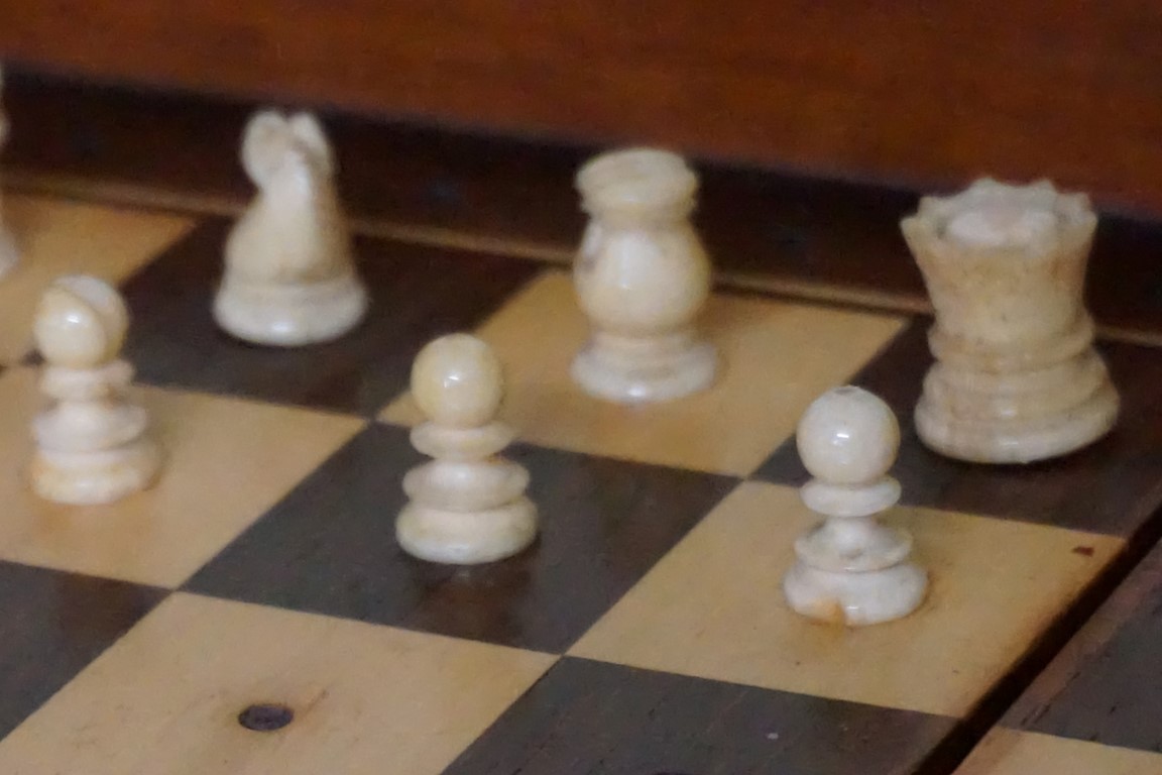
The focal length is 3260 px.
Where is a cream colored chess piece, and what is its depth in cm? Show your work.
Position in the image: (1009, 325)
Opposite edges: (995, 182), (1021, 462)
Span in the image = sqrt((1021 - 995)^2 + (462 - 182)^2) = 281 px
Real span ≈ 1.8 cm
Depth = focal length * real span / span in the image = 3260 * 1.8 / 281 = 20.9 cm
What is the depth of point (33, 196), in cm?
25.7
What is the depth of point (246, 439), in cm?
21.6
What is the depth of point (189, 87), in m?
0.26
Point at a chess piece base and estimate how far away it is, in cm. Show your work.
Position in the image: (1018, 429)
Opposite edges: (920, 438), (1116, 420)
Span in the image = sqrt((1116 - 920)^2 + (438 - 420)^2) = 197 px
Real span ≈ 1.3 cm
Depth = focal length * real span / span in the image = 3260 * 1.3 / 197 = 21.5 cm
